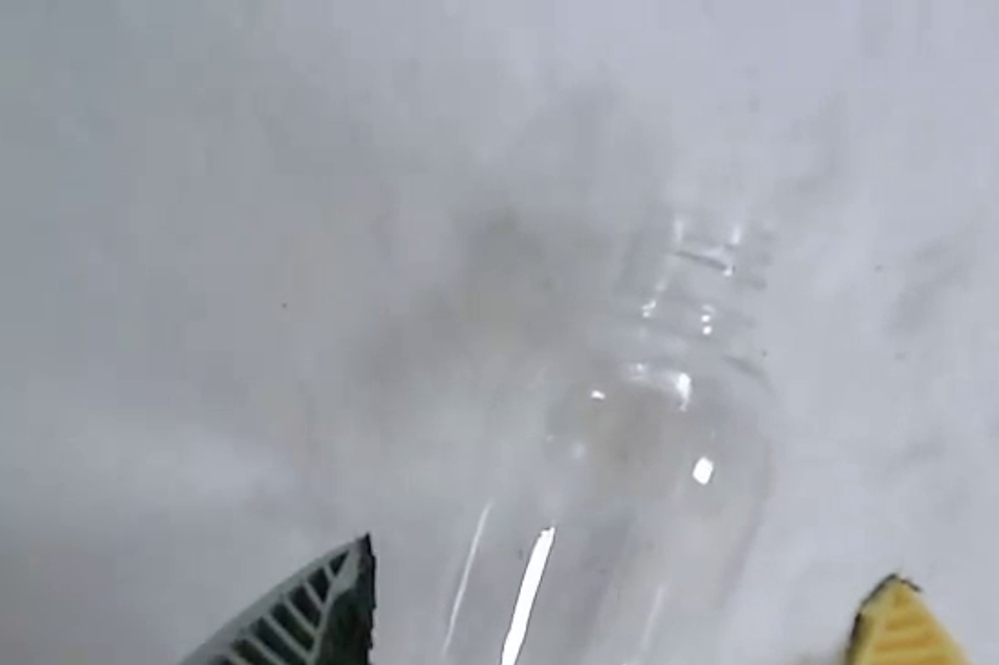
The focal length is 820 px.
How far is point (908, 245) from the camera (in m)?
0.130
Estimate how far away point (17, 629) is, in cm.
14.8
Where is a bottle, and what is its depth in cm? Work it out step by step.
Location: (618, 512)
Edge pixels: (474, 515), (719, 606)
Span in the image = √((719 - 474)² + (606 - 515)²) = 261 px
Real span ≈ 4.6 cm
Depth = focal length · real span / span in the image = 820 · 4.6 / 261 = 14.5 cm
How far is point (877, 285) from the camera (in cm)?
13.1
